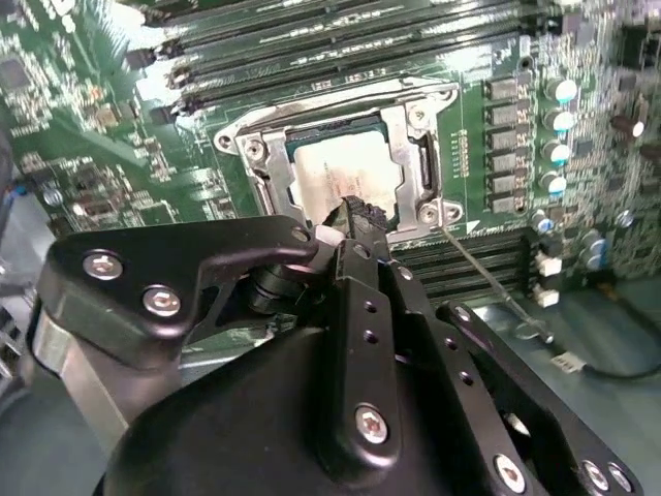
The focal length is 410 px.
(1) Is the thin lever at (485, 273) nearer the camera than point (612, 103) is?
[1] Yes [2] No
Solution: 2
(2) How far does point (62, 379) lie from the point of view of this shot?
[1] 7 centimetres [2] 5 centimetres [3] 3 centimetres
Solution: 1
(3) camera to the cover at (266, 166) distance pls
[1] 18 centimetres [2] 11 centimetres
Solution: 1
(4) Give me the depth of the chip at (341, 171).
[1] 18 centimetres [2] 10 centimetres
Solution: 1
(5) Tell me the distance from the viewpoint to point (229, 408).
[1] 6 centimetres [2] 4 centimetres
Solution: 1
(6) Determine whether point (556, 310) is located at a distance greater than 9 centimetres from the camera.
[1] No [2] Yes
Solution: 2
